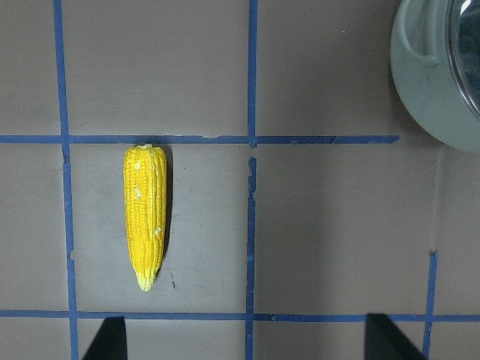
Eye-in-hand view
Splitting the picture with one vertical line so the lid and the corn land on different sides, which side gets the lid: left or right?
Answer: right
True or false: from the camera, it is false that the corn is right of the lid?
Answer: true
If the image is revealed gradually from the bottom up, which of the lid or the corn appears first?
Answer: the corn
